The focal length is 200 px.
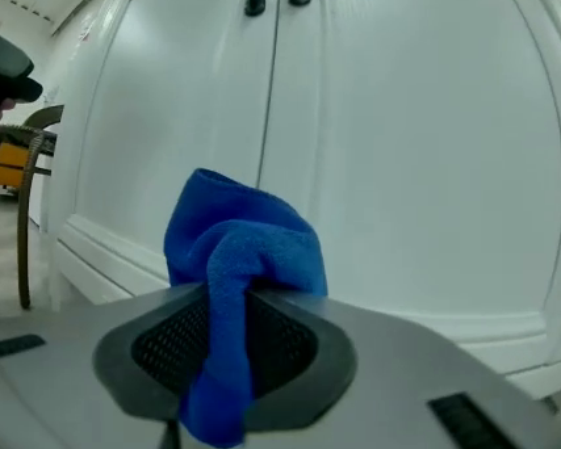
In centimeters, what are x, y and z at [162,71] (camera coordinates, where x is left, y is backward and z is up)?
(10.5, -12.8, 14.3)

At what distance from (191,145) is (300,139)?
82 millimetres

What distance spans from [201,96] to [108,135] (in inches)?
5.08

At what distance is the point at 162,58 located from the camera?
12.7 centimetres

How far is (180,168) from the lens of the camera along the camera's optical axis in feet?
0.442

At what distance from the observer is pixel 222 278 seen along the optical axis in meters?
0.099

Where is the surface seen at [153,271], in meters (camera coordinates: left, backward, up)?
(0.105, -0.146, -0.044)

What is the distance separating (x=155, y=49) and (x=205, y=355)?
27.2cm

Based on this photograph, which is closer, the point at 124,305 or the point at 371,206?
the point at 124,305

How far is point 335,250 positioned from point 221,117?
11.7cm

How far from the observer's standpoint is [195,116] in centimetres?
12.8

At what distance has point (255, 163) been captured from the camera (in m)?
0.123

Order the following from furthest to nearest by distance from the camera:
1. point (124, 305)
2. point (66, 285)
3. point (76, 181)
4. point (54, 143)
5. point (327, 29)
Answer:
point (54, 143)
point (66, 285)
point (76, 181)
point (327, 29)
point (124, 305)

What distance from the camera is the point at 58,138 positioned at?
166 mm

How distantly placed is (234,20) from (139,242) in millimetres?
217

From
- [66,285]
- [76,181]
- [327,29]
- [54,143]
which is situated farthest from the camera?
[54,143]

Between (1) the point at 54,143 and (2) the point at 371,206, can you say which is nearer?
(2) the point at 371,206

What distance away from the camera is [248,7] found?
0.101 metres

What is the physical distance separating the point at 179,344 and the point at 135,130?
182 mm

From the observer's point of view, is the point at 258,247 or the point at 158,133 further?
the point at 158,133

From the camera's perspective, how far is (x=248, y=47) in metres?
0.112

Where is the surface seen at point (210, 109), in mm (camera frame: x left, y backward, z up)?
(49, -124, 85)

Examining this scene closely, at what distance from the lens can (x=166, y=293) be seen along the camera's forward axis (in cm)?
8.5
